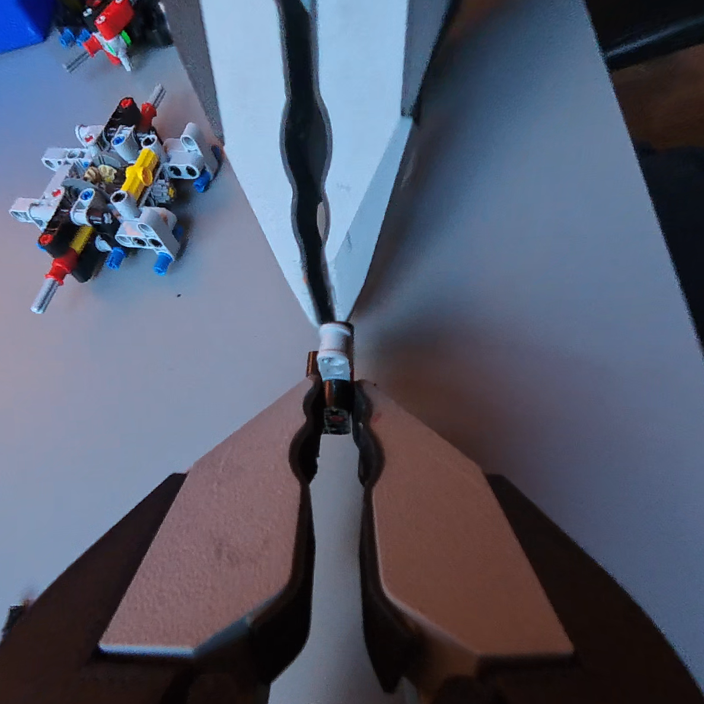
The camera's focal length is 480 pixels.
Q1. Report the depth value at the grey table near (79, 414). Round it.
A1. 0.19 meters

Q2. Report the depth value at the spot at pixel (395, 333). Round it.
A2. 0.18 meters

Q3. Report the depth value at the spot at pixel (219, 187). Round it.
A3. 0.24 meters

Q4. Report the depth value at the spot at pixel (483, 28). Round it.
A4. 0.25 meters

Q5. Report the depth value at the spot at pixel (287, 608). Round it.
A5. 0.06 meters

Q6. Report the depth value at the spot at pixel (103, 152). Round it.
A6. 0.23 meters

